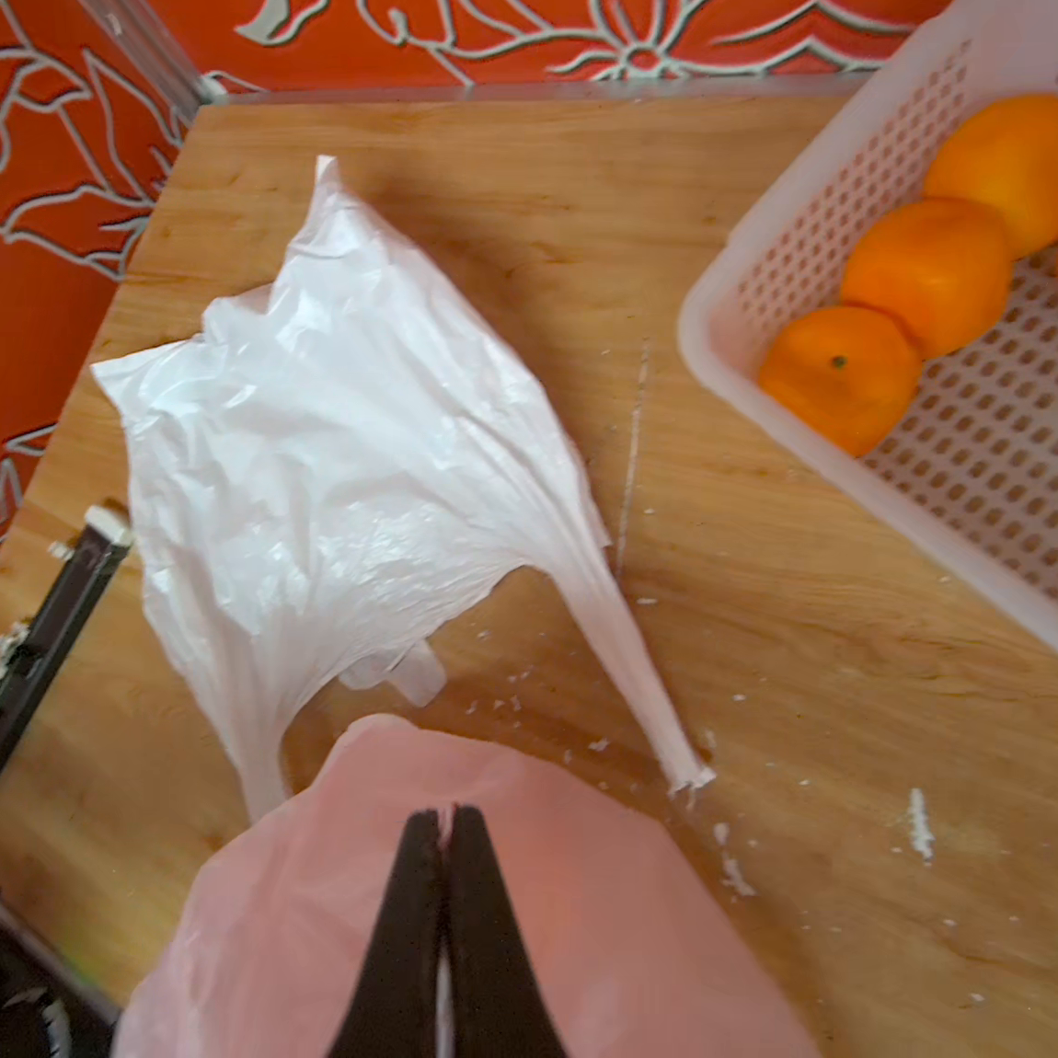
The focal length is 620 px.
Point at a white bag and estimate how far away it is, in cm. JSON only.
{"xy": [358, 465], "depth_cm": 46.6}
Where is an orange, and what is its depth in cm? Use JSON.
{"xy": [843, 362], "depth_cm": 32.1}
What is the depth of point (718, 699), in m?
0.348
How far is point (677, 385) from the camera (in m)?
0.408
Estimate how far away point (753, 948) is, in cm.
31.1
